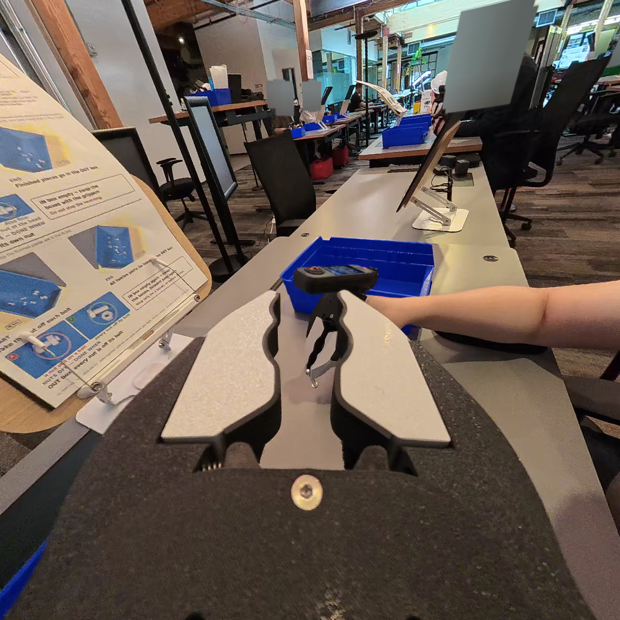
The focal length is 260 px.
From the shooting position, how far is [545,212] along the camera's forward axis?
7.929 ft

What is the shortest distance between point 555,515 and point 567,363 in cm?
132.3

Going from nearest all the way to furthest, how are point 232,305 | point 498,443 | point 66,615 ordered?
point 66,615
point 498,443
point 232,305

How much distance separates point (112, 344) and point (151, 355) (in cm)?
21.5

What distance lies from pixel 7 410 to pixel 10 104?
380 mm

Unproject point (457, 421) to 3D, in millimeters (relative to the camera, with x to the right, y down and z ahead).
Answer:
(38, 29, 67)

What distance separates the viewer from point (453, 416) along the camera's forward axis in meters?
0.07

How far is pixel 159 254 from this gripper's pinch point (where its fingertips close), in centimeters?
39.0

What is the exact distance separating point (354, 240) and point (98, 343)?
0.55m

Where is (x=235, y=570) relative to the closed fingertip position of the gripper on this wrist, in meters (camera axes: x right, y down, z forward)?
(-0.011, 0.048, -0.104)

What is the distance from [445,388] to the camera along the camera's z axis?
0.250 ft

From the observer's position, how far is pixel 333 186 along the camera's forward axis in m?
4.19

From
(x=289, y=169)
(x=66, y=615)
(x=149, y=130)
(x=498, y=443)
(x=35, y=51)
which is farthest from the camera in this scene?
(x=149, y=130)

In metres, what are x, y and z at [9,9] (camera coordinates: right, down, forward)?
(-3.176, -3.180, 2.753)

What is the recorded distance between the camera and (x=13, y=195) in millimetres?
304

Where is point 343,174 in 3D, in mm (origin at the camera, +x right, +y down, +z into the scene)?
(600, -2449, 4713)

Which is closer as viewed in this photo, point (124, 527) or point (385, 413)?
point (124, 527)

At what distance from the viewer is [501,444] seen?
0.204ft

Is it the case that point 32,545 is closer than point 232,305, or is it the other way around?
point 32,545

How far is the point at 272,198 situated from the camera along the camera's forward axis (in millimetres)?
1436

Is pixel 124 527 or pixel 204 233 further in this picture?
pixel 204 233

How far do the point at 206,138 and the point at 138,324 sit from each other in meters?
0.78

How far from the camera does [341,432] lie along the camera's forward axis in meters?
0.07

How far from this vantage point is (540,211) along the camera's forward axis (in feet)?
8.03

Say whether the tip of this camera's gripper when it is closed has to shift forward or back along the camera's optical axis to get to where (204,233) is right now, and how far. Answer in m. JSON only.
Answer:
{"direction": "forward", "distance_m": 3.089}

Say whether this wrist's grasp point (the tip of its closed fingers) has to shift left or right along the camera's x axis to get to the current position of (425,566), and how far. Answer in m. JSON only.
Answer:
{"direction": "right", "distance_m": 0.019}

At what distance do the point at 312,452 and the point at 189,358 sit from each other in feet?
1.11
